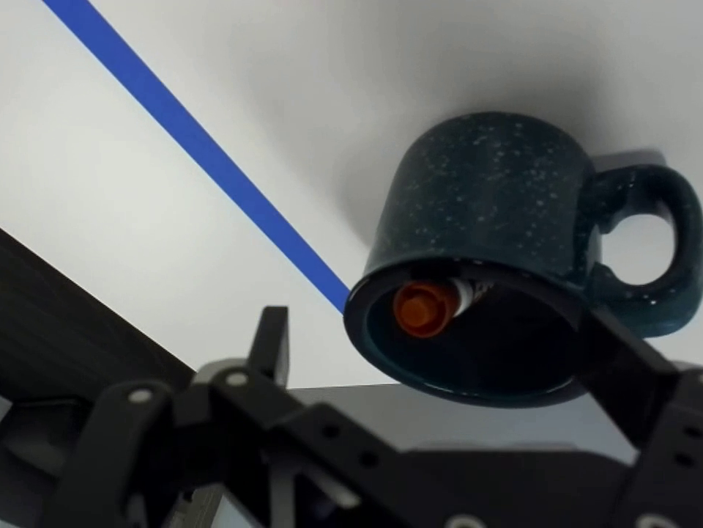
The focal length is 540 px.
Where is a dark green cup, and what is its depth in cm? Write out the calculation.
Position in the image: (502, 206)
Opposite edges: (381, 218), (679, 328)
Apparent span = √((679 - 381)² + (328 - 218)²) = 318 px
Real span ≈ 11.2 cm
Depth = focal length · real span / apparent span = 540 · 11.2 / 318 = 19.0 cm
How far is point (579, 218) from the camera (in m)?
0.20
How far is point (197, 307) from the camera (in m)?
0.46
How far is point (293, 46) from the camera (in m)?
0.24
